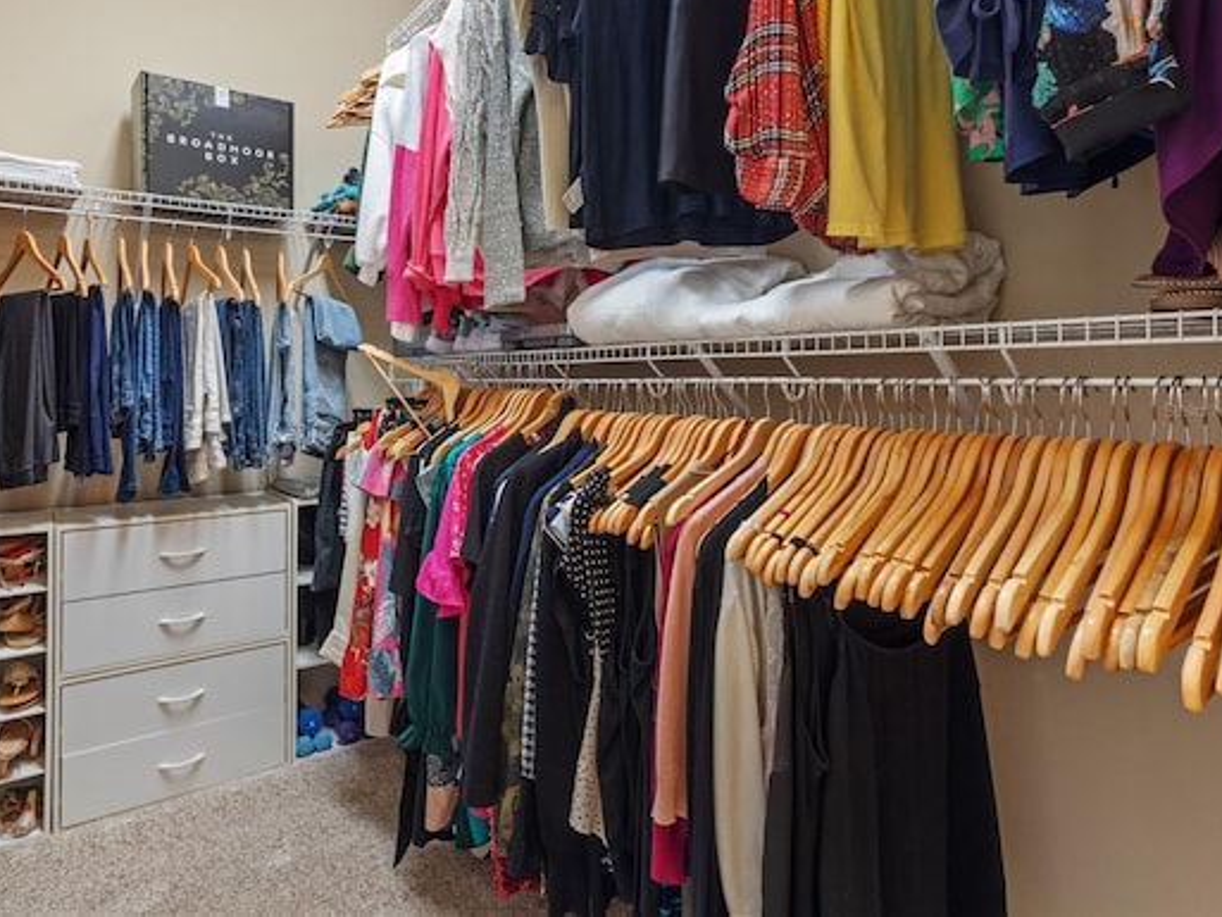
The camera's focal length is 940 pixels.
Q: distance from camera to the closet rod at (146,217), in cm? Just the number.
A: 230
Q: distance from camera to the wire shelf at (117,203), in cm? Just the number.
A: 229
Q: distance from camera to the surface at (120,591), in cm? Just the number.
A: 207
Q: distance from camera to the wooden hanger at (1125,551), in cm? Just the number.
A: 91
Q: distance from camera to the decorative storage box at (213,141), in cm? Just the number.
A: 231
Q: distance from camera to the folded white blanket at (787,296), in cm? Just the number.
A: 128
